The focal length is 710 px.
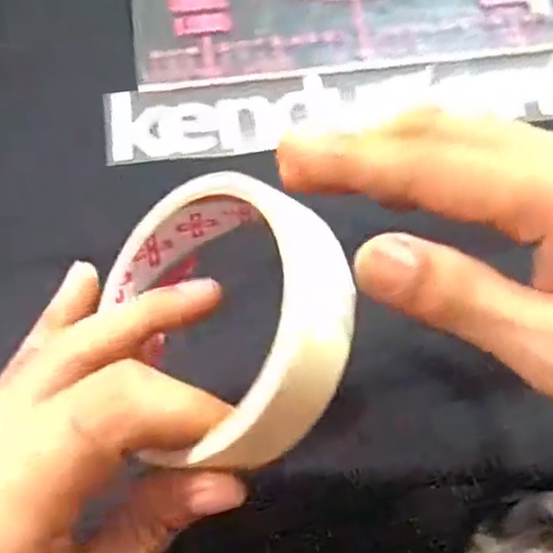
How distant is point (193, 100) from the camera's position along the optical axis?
0.396m

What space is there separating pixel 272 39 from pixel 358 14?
0.179ft

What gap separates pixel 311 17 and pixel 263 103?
0.066m

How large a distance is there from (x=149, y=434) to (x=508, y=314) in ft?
0.329

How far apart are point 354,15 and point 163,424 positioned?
30.7cm

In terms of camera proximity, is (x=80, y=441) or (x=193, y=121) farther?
(x=193, y=121)

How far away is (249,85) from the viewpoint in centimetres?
39.7

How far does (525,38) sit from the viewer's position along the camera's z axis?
0.404m

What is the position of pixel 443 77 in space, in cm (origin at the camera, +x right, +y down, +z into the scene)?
(9.5, -11.3, 39.5)

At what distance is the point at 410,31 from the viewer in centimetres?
40.8

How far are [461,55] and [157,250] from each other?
0.804ft

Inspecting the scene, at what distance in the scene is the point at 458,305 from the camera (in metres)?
0.190

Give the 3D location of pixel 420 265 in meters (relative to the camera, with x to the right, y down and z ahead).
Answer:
(0.039, -0.003, 0.191)

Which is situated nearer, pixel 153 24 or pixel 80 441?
pixel 80 441

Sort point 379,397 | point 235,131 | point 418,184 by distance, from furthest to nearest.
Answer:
1. point 379,397
2. point 235,131
3. point 418,184

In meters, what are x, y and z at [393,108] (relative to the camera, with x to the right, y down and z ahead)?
(0.065, -0.094, 0.390)

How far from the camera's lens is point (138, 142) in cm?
38.2

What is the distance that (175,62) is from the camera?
1.319 feet

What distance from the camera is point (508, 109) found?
392 mm

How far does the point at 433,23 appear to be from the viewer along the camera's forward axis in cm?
41.0

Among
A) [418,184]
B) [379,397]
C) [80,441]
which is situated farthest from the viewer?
[379,397]

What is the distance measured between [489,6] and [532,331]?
294 mm

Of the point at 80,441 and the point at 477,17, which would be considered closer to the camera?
the point at 80,441
